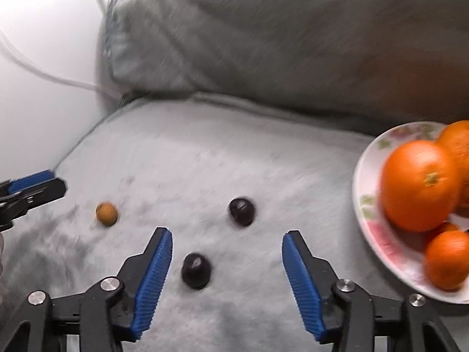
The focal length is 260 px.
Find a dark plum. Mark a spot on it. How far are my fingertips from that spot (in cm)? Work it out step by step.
Where the fingertips would meet: pixel (226, 240), depth ≈ 12.9 cm
Dark plum: pixel (195, 270), depth ≈ 18.0 cm
Ahead = object depth - fingertip depth = 18.0 - 12.9 = 5.1 cm
Right of the fingertips ≈ -2.3 cm
Down from the fingertips ≈ 3.8 cm
Total distance = √(ahead² + right² + down²) = √(5.1² + (-2.3)² + 3.8²) = 6.8 cm
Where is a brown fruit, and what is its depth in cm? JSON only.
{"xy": [106, 212], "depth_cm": 25.6}
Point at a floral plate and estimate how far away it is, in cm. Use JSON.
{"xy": [390, 257], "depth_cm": 13.2}
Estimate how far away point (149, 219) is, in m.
0.253
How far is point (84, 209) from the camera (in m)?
0.289
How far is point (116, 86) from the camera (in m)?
0.461
